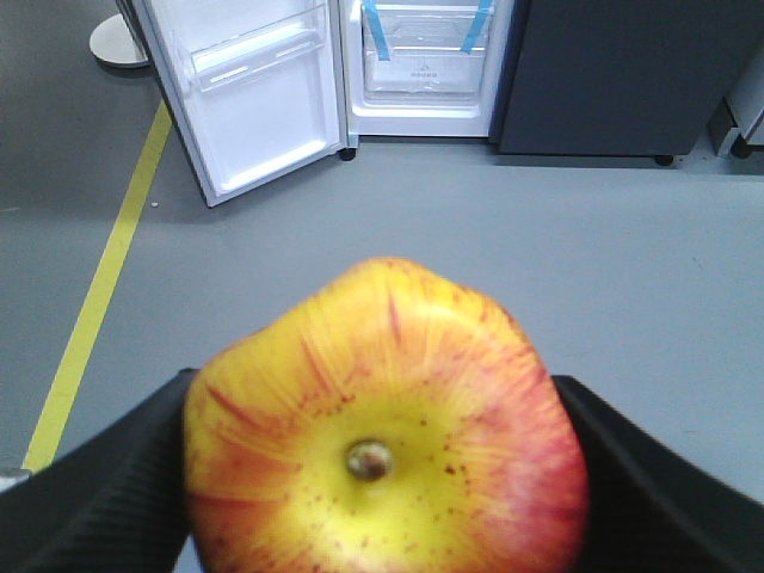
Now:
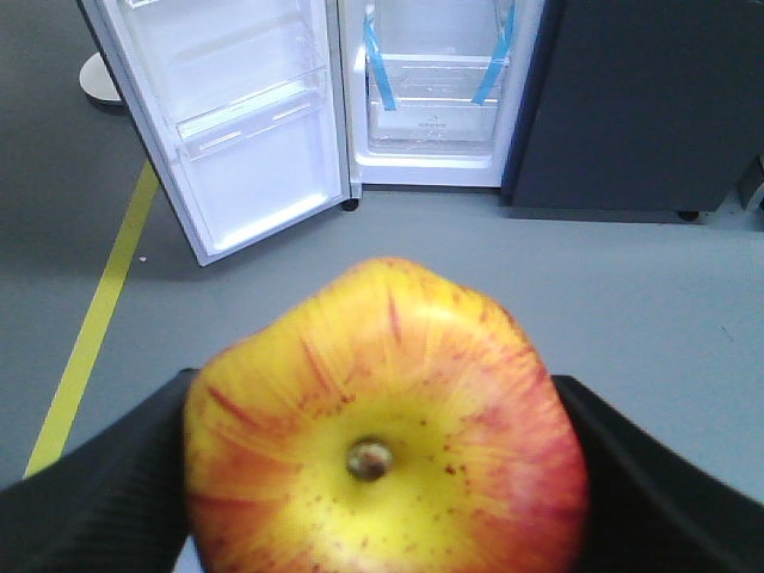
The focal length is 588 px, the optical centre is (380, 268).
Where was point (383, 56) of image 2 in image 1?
[378, 6]
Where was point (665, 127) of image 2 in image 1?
[638, 69]
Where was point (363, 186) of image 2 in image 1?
[360, 137]
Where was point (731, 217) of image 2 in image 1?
[703, 162]
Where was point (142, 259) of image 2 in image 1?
[154, 204]
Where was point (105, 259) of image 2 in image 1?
[119, 204]
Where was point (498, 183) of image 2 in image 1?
[486, 132]
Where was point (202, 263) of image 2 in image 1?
[211, 204]
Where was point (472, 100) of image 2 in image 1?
[460, 49]
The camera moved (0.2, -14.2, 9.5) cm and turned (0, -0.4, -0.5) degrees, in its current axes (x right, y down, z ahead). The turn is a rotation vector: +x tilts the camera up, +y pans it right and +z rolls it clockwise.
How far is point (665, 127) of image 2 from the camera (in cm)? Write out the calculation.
Same point in image 1: (638, 69)
Lens distortion: small
Without the rotation = (638, 69) rotated by (0, 0.4, 0.5) degrees = (645, 71)
Disparity in y = 71 - 127 = -56 px
Pixels from centre = 71 - 268 = -197 px
Depth = (focal length × move down - pixels from centre × move ahead) / disparity = (588 × (-14.2) - (-197) × 9.5) / (-56) = (-8349.6 - (-1871.5)) / (-56) = -6478.1 / (-56) = 115.7 cm
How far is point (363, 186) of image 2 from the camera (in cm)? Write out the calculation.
Same point in image 1: (360, 137)
Lens distortion: small
Without the rotation = (360, 137) rotated by (0, 0.4, 0.5) degrees = (365, 137)
Disparity in y = 137 - 186 = -49 px
Pixels from centre = 137 - 268 = -131 px
Depth = (focal length × move down - pixels from centre × move ahead) / disparity = (588 × (-14.2) - (-131) × 9.5) / (-49) = (-8349.6 - (-1244.5)) / (-49) = -7105.1 / (-49) = 145.0 cm
